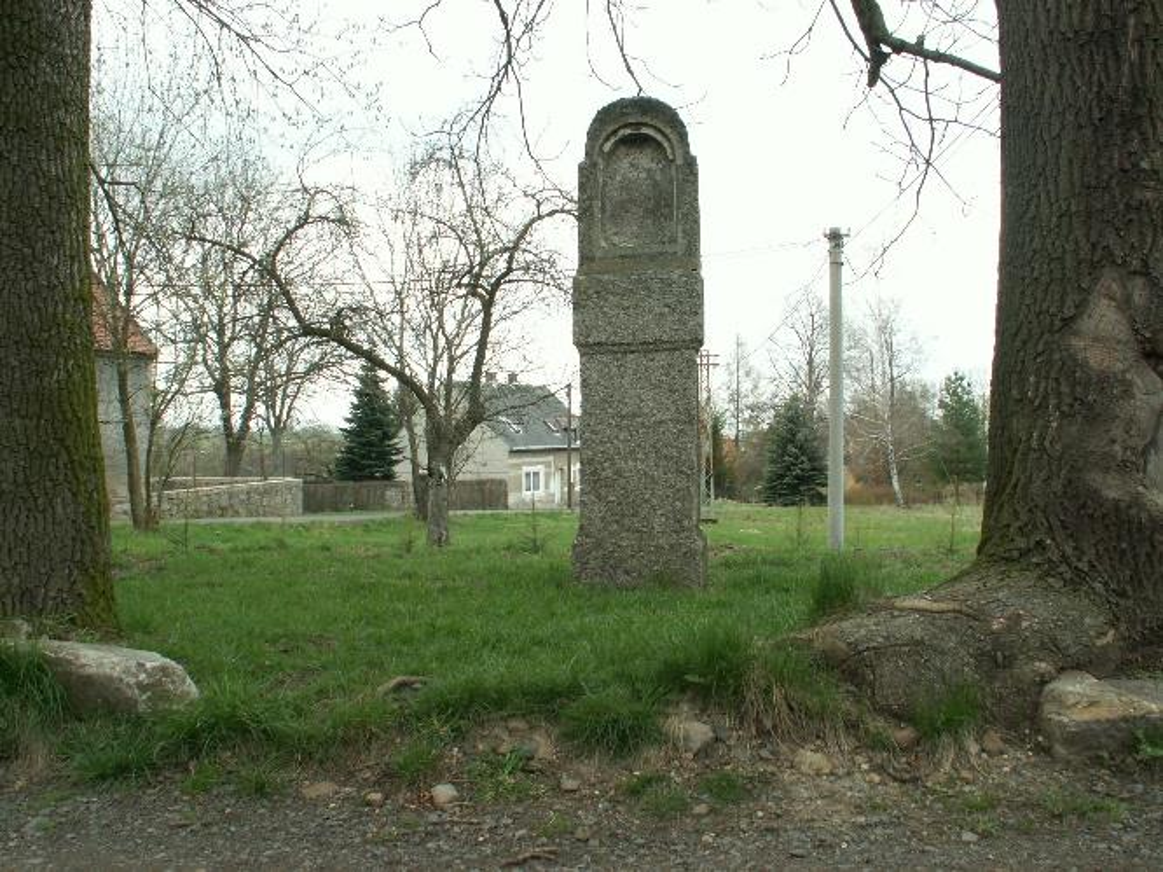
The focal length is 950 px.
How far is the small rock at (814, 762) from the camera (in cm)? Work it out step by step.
Edge pixels: (793, 758), (835, 768)
True span ≈ 16.9 cm
Apparent span = √((835 − 793)² + (768 − 758)²) = 43 px
Distance from the camera = focal length × true span / apparent span = 950 × 16.9 / 43 = 373.4 cm
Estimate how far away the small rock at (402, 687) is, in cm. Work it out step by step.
Edge pixels: (377, 689), (427, 679)
True span ≈ 23.7 cm
Apparent span = √((427 − 377)² + (689 − 679)²) = 51 px
Distance from the camera = focal length × true span / apparent span = 950 × 23.7 / 51 = 441.5 cm
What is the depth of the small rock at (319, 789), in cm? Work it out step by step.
Edge pixels: (301, 790), (338, 790)
True span ≈ 14.2 cm
Apparent span = 338 − 301 = 37 px
Distance from the camera = focal length × true span / apparent span = 950 × 14.2 / 37 = 364.6 cm
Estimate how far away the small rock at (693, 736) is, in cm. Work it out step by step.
Edge pixels: (667, 734), (715, 734)
True span ≈ 19.1 cm
Apparent span = 715 − 667 = 48 px
Distance from the camera = focal length × true span / apparent span = 950 × 19.1 / 48 = 378.0 cm
